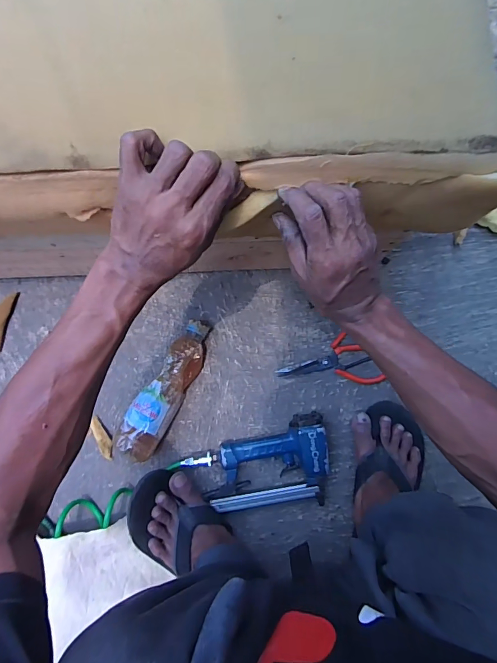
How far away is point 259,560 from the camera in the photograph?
62.0 cm

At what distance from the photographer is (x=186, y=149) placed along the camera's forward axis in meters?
0.30

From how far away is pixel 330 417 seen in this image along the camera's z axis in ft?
2.17

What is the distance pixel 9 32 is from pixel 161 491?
55.8 cm

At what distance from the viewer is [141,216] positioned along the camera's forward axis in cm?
31.2

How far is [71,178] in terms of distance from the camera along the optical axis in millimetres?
337

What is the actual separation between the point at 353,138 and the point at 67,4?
0.838ft

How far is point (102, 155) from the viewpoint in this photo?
33.1cm

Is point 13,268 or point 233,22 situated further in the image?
point 13,268

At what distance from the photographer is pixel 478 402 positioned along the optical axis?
353 millimetres

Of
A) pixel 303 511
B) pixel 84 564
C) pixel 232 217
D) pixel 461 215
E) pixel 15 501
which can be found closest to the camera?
pixel 15 501

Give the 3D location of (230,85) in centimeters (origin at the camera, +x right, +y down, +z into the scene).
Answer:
(-1.5, -20.7, 32.7)

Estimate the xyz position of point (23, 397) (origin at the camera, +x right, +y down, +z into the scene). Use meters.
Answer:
(-0.181, 0.053, 0.312)

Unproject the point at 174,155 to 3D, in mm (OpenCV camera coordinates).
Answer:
(-57, -134, 297)

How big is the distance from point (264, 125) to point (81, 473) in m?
0.57

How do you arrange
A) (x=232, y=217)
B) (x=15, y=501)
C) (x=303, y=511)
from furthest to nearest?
(x=303, y=511)
(x=232, y=217)
(x=15, y=501)

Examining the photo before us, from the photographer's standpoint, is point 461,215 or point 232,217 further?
point 461,215

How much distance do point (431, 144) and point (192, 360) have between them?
16.86 inches

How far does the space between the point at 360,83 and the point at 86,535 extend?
2.123 feet

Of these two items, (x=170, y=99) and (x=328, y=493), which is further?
(x=328, y=493)

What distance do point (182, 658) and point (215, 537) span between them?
1.207 ft

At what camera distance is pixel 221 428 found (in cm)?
64.9

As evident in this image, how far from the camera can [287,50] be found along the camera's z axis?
32.6 cm
